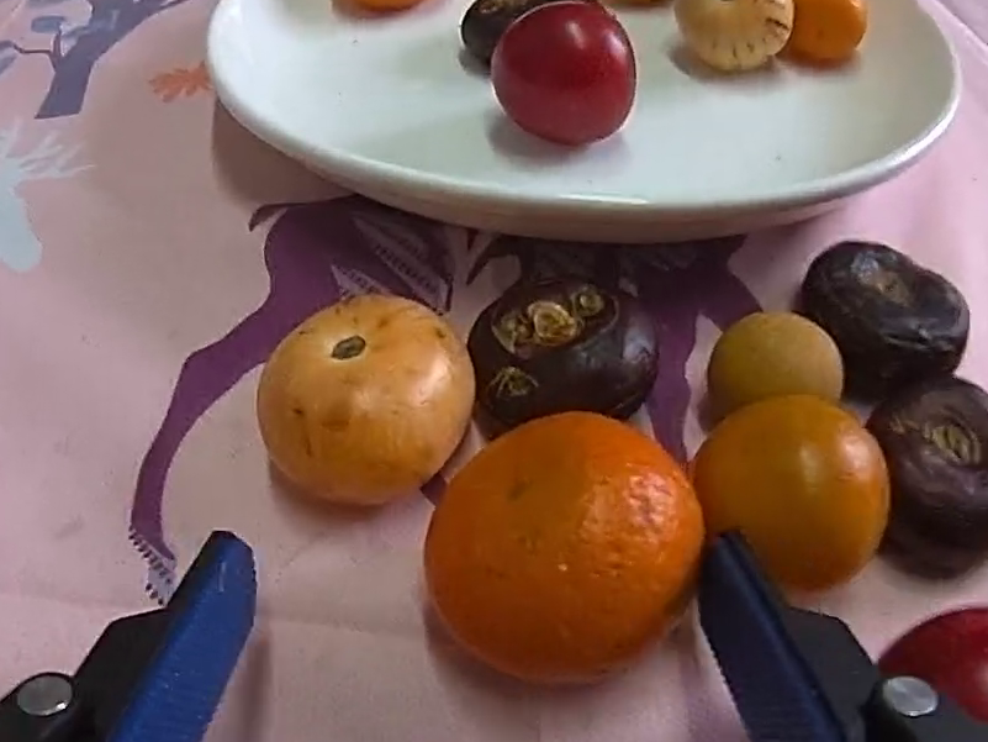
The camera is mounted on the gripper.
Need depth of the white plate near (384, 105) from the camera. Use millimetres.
233mm.
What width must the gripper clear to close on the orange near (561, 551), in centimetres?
4.1cm.
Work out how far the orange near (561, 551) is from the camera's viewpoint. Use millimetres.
107mm.
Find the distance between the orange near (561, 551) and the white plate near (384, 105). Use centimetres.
17.1cm.
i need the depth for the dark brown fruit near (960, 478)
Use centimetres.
12.5cm.
